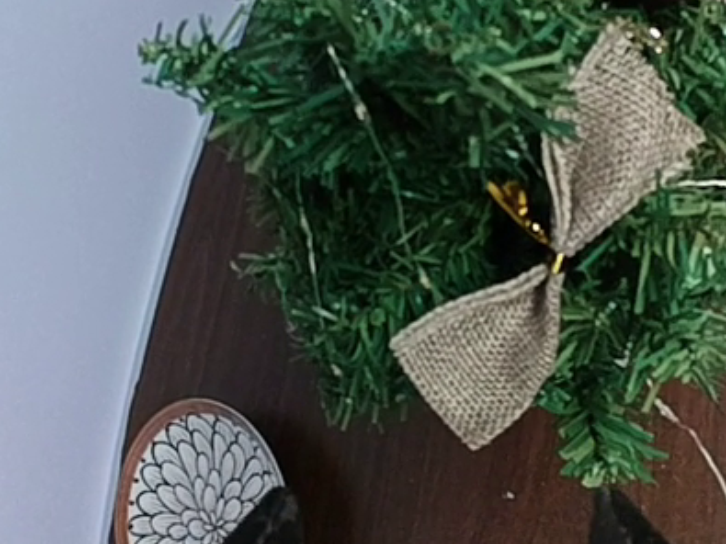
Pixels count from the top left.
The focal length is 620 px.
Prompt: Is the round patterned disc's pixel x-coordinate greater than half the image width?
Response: no

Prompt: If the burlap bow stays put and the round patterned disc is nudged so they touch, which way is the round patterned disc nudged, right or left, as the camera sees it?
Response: right

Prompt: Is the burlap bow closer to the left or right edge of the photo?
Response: right

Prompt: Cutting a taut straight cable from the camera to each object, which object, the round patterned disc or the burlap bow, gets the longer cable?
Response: the round patterned disc

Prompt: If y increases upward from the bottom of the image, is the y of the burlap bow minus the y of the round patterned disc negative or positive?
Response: positive

